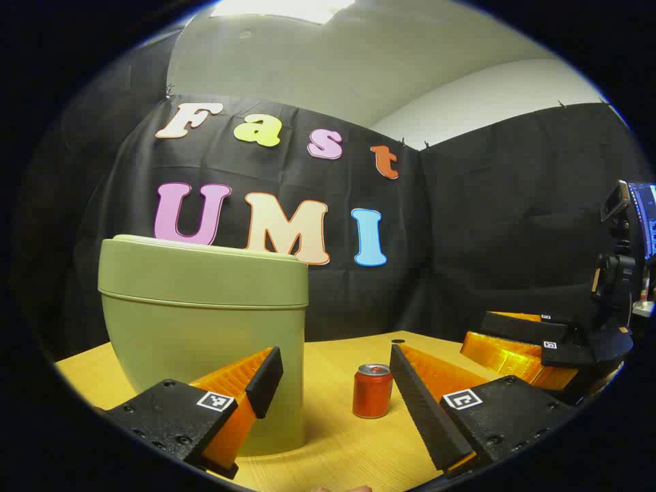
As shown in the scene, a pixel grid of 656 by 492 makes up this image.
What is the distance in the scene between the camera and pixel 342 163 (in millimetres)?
956

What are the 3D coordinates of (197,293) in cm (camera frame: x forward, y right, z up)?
(12.7, -9.0, -3.6)

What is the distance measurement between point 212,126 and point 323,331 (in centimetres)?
109.2

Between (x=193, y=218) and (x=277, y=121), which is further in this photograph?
(x=277, y=121)

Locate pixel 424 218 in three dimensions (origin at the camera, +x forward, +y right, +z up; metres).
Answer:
(1.078, 0.514, 0.171)

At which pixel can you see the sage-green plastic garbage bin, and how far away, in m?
(201, 335), 0.126 m

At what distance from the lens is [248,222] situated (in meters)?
0.745

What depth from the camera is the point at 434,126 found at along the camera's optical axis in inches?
48.17

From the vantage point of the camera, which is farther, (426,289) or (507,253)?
(426,289)

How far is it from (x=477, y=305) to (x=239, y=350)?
1.028 meters

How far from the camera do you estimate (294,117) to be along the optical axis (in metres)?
0.904

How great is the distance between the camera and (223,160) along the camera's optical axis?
2.415 ft

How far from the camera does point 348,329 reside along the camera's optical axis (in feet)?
2.722

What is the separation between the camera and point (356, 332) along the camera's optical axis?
841mm

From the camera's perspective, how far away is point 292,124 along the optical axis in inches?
35.00

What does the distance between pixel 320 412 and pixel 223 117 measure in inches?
47.37

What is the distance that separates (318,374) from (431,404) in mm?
494

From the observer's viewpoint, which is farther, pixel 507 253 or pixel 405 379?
pixel 507 253
